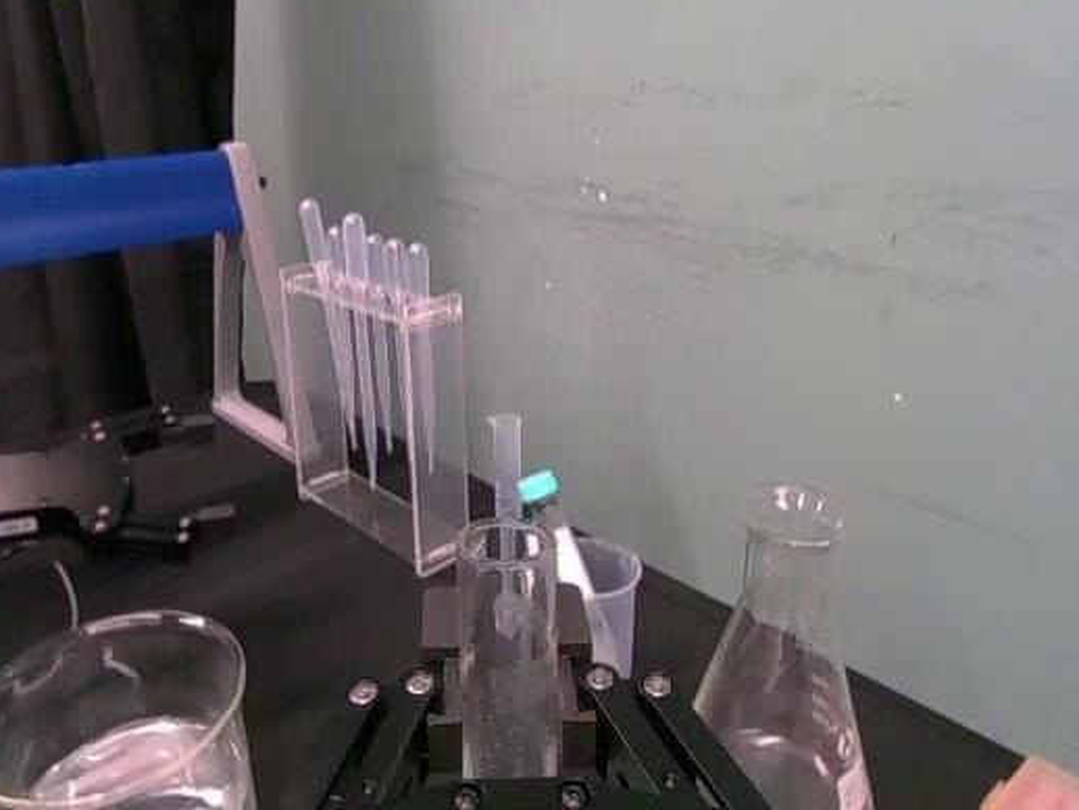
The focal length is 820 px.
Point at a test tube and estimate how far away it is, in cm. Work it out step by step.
Pixel: (509, 669)
Edge pixels: (461, 649), (554, 647)
Apparent span = sqrt((554 - 461)^2 + (649 - 647)^2) = 93 px
Actual span: about 1.7 cm
Depth = focal length * actual span / apparent span = 820 * 1.7 / 93 = 15.0 cm
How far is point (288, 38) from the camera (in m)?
1.35
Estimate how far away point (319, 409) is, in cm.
67.2
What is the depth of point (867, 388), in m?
0.68
